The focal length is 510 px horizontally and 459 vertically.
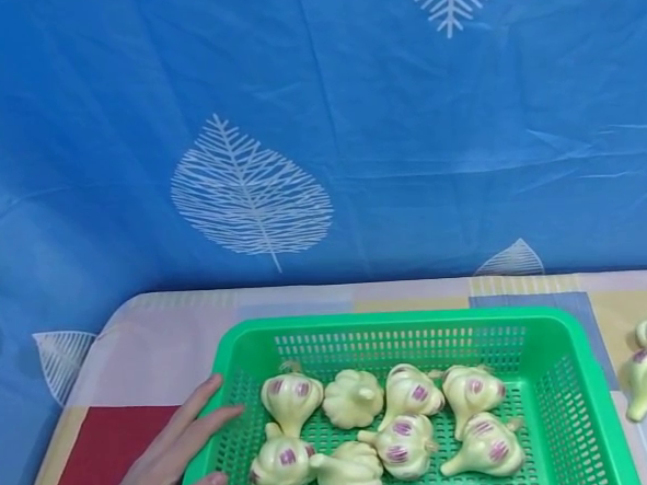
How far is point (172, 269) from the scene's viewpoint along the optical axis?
68.3cm

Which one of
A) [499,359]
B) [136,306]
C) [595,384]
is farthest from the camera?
[136,306]

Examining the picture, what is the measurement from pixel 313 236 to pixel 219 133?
0.182 m

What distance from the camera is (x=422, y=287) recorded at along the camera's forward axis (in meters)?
0.636

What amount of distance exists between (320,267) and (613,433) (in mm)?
387

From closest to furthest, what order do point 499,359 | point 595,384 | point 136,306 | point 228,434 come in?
point 595,384 < point 228,434 < point 499,359 < point 136,306

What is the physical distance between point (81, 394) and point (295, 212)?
1.098 ft

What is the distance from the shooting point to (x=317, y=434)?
0.525 m

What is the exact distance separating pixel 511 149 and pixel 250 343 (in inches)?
12.89

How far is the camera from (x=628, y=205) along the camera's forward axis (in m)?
0.539

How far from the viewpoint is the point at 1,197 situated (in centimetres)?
52.9

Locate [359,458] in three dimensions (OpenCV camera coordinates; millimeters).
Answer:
(33, 216, 454)

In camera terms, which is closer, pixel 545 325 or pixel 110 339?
pixel 545 325

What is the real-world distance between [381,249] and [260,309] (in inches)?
6.70

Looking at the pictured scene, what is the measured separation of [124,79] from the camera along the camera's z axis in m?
0.438

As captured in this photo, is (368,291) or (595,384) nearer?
(595,384)

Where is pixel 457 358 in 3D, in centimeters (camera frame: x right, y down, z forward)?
(14.5, 14.1, 54.2)

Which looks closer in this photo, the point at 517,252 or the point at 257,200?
the point at 257,200

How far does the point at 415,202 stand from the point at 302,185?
0.399 ft

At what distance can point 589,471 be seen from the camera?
400mm

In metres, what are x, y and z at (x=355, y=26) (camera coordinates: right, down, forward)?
(0.024, -0.178, 0.384)

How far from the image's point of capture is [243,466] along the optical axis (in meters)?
0.466

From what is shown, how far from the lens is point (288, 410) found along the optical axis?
0.505 m
